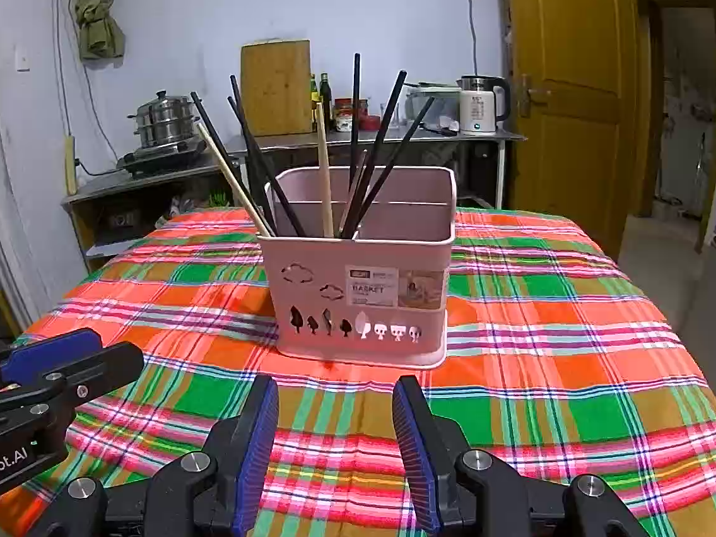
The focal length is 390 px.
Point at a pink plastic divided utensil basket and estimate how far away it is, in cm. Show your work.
Location: (368, 297)
Endpoints: (264, 260), (448, 268)
Span in pixels = √((448 - 264)² + (268 - 260)²) = 184 px
Physical span ≈ 13.8 cm
Depth = focal length · physical span / span in pixels = 390 · 13.8 / 184 = 29.2 cm
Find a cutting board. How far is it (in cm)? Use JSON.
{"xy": [273, 69], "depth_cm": 151.5}
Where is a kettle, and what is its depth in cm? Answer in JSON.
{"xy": [480, 109], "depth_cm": 128.4}
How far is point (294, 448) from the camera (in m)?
0.25
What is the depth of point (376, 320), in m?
0.30
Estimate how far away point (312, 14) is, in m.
1.44
